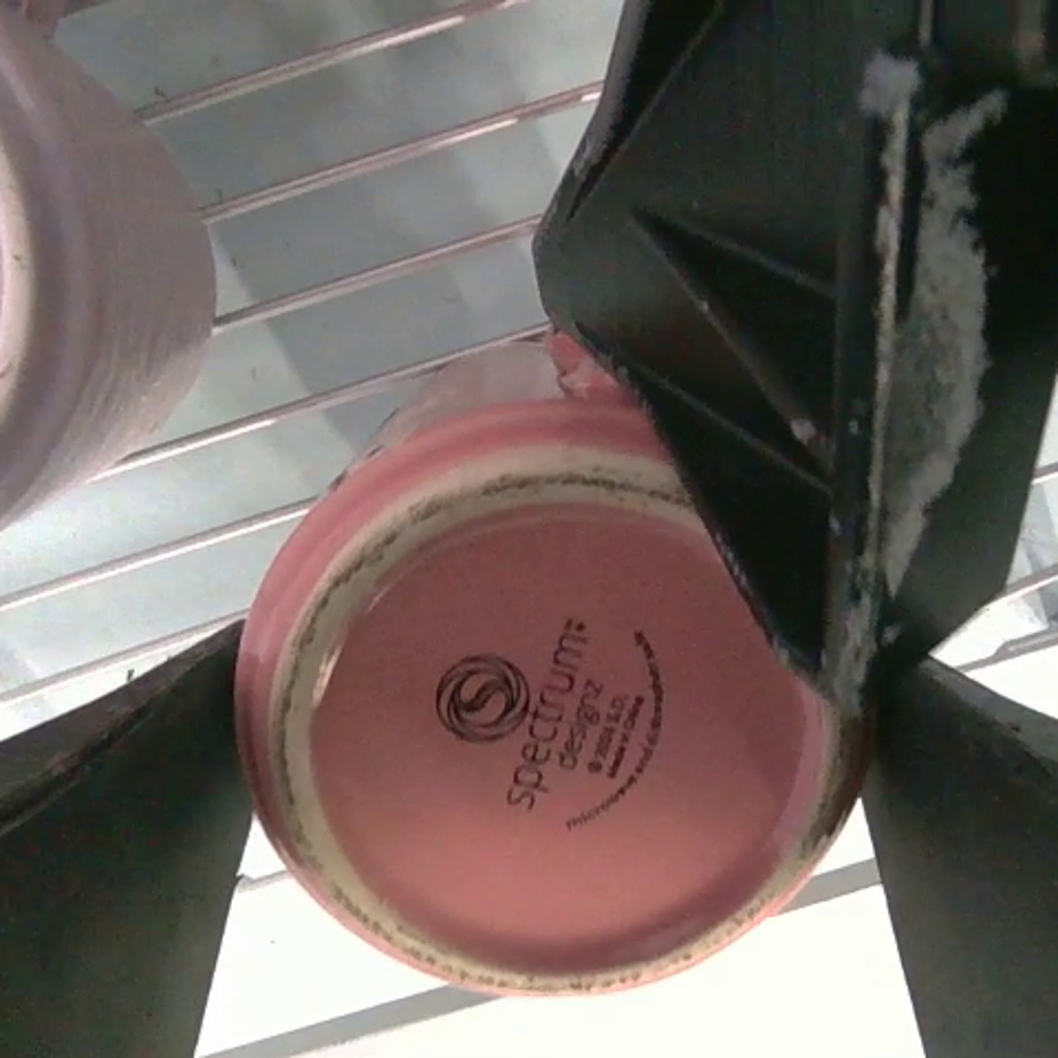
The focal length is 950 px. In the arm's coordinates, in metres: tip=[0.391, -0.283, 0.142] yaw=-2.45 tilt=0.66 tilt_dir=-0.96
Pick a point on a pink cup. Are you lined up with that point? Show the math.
Pink cup: at (549, 761)
Spot straight below the gripper: (561, 645)
Error right in the image ~ -0.003 m
Error up in the image ~ -0.002 m
Image right, in the arm's axes = (cos(yaw), sin(yaw)) = (cos(-2.45), sin(-2.45)) = (-0.770, -0.638)
Image up, in the arm's axes = (-sin(yaw), cos(yaw)) = (0.638, -0.770)
Move = error right * image right + error up * image up = -0.003 * (-0.770, -0.638) + (-0.002) * (0.638, -0.770) = (0.001, 0.003) m
New position = tip + move = (0.391, -0.283) + (0.001, 0.003) = (0.392, -0.280) m
Length of the move = sqrt(0.001**2 + 0.003**2) = 0.003 m
Lined up (within 0.02 m)? 0.003 < 0.02, so yes
